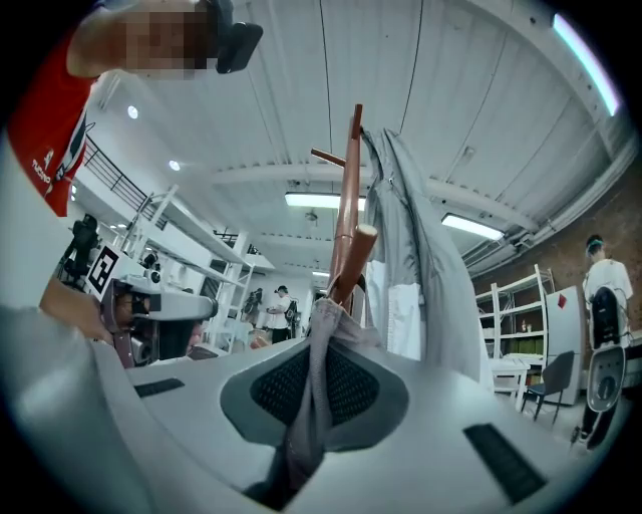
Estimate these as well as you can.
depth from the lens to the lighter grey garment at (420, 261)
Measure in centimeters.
13.9 cm.

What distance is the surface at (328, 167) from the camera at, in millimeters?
1707 mm.

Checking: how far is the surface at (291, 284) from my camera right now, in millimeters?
5280 mm.

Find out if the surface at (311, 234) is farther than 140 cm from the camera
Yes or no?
Yes.

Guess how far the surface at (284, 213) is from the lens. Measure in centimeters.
279.2 cm.

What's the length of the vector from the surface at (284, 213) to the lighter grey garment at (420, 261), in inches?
114.0 in.

